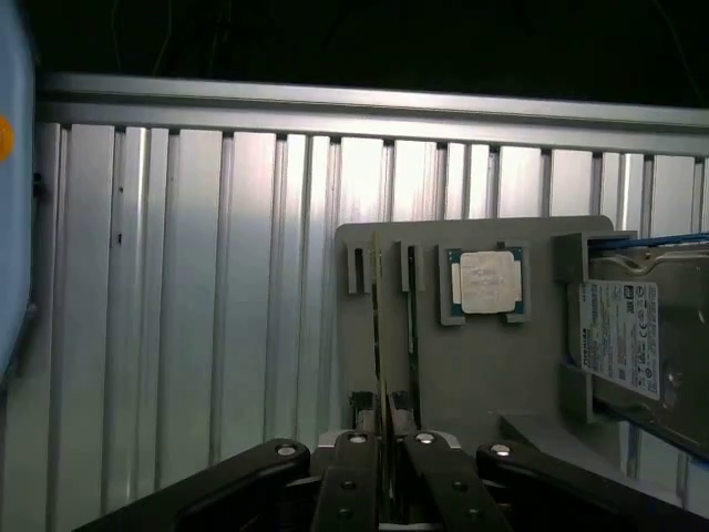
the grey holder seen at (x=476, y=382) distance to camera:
31.7 cm
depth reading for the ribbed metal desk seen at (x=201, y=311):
31.9 cm
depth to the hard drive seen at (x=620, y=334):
25.3 cm
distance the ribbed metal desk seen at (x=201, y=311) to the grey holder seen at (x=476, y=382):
20.8 cm
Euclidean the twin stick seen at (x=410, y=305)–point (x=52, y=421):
27.4 cm
